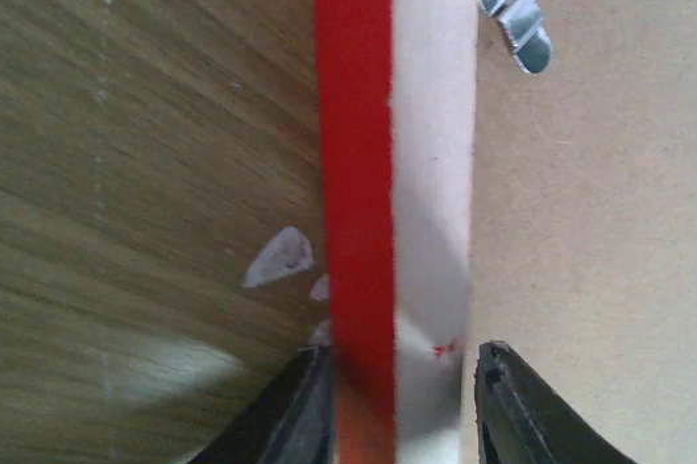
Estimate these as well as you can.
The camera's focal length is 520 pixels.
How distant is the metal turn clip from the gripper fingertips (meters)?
About 0.070 meters from the metal turn clip.

